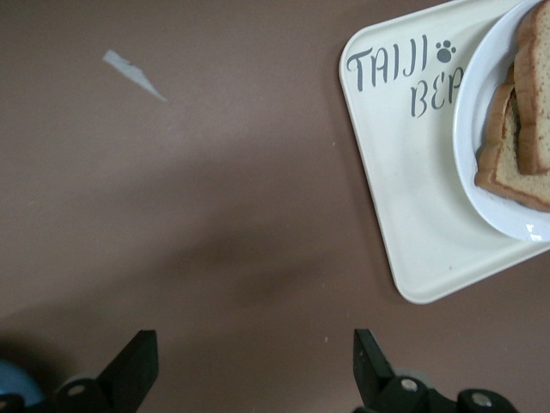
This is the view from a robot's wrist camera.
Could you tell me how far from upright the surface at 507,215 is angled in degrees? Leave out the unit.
70
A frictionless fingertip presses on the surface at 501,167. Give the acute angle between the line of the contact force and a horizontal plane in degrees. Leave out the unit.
78
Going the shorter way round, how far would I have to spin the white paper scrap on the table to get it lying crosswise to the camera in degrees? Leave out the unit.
34
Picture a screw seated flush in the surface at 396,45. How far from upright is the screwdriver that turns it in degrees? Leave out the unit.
2
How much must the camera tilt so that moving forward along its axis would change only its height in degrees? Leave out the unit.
14
